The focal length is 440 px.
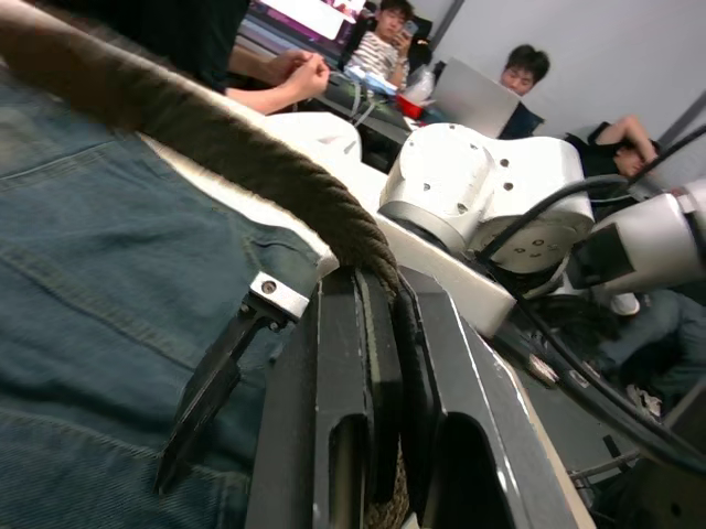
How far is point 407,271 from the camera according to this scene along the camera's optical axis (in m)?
0.08

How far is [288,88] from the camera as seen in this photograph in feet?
3.10

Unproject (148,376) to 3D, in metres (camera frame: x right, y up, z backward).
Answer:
(-0.098, -0.057, -0.213)

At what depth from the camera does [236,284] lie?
0.30m

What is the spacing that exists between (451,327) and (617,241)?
25.5 cm

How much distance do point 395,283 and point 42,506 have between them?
16.5 cm

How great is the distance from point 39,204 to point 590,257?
0.36 metres

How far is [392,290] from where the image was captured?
0.253 feet

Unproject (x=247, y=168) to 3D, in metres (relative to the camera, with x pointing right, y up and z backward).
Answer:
(-0.017, 0.016, -0.073)

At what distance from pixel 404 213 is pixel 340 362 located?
15.3 cm

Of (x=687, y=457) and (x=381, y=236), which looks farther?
(x=687, y=457)

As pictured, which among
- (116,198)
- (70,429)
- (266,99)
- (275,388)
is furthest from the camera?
(266,99)

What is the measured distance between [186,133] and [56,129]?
35.6cm

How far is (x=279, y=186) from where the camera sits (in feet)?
0.25

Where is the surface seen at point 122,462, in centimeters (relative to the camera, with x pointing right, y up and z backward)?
(-9.3, -8.3, -17.8)

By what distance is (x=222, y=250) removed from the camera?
0.33 m

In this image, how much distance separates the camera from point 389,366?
0.207 ft

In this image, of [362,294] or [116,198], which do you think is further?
[116,198]

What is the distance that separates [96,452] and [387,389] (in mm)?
170

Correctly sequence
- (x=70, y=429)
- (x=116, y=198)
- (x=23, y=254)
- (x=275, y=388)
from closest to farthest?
(x=275, y=388) → (x=70, y=429) → (x=23, y=254) → (x=116, y=198)

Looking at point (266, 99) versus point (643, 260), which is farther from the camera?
point (266, 99)

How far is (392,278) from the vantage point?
3.06 inches

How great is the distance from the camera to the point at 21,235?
0.841 ft
